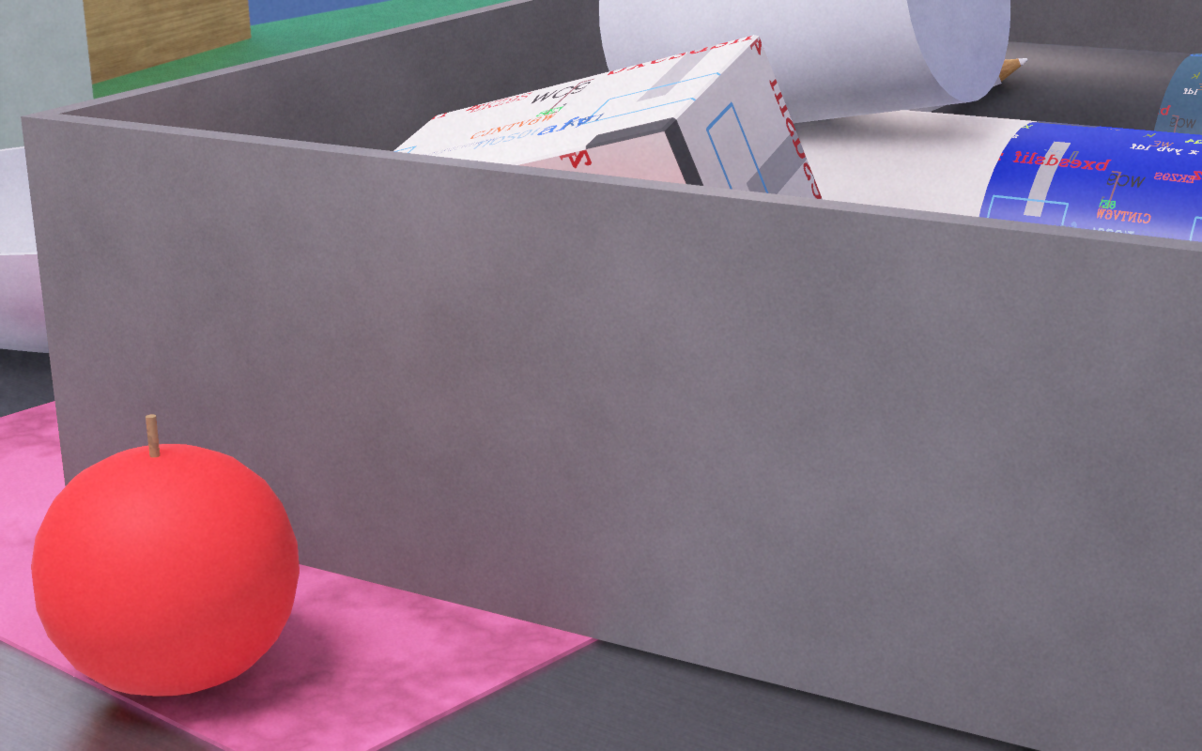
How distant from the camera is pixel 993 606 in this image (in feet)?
1.541

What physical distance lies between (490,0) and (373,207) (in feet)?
20.374

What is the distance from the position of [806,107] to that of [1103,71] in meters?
0.172

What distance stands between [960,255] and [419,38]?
0.333 m

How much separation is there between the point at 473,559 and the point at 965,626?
14.0 centimetres

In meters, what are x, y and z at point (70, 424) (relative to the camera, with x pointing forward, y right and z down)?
(0.626, -0.158, 0.015)

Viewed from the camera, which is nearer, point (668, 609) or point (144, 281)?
point (668, 609)

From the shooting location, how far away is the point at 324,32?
611.5 centimetres

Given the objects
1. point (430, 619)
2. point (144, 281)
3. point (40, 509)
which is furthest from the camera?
point (40, 509)

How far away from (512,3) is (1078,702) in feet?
1.341

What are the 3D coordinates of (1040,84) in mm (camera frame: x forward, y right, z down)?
(805, 169, -112)

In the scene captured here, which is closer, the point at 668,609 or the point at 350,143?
the point at 668,609

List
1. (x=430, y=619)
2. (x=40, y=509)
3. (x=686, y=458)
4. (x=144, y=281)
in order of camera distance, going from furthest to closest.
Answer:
(x=40, y=509), (x=144, y=281), (x=430, y=619), (x=686, y=458)

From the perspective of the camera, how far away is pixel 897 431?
1.545 ft

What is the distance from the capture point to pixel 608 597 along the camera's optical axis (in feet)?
1.741

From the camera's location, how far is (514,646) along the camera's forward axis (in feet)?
1.752

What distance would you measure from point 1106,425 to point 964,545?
4.6 centimetres

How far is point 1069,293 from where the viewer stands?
439 millimetres

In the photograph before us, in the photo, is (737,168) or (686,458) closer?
(686,458)

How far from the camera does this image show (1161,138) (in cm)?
66.0

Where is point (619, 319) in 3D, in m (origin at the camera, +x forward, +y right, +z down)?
(0.504, 0.004, -0.013)

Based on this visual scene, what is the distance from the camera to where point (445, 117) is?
65.9 centimetres

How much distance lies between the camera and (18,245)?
2.898ft
